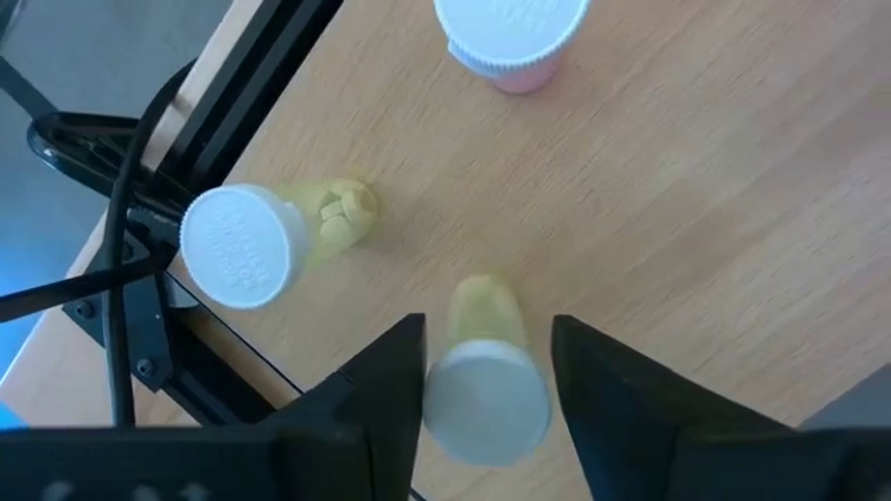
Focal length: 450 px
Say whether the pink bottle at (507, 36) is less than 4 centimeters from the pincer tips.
No.

